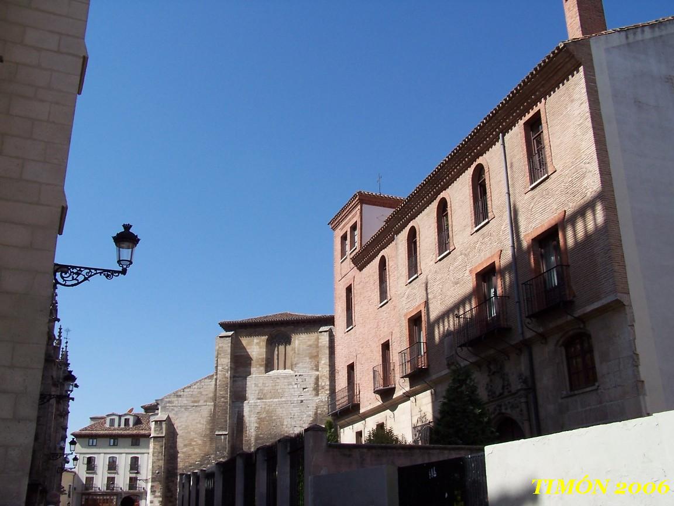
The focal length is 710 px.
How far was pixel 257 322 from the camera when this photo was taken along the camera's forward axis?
47812 mm

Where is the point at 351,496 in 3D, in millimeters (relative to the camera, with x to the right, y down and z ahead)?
(237, 3877, 11375)

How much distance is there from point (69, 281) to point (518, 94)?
40.7 feet

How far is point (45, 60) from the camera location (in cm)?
979

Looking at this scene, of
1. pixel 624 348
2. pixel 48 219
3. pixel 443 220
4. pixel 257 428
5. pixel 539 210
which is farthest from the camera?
pixel 257 428

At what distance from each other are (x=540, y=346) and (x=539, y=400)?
1256 millimetres

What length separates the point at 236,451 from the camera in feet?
146

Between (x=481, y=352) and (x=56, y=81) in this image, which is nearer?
(x=56, y=81)

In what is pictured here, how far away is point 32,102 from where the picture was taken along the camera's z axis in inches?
376

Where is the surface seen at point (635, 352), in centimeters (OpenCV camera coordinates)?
(585, 195, 1402)

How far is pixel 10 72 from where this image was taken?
9570 millimetres

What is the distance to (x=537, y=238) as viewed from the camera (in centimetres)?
1719

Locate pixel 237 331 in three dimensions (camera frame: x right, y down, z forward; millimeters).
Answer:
(-6702, 5318, 48312)

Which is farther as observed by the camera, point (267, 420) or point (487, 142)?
point (267, 420)

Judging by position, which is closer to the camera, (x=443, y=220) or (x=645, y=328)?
(x=645, y=328)

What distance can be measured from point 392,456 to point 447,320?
7.61m

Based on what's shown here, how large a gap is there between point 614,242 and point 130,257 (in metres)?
9.61

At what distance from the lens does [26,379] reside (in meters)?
8.48

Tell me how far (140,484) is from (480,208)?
64691 millimetres

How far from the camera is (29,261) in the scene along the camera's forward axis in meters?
8.91

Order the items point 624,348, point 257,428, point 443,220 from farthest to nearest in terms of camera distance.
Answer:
point 257,428 > point 443,220 > point 624,348

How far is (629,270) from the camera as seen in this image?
14.7 m

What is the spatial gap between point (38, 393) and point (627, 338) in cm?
1090
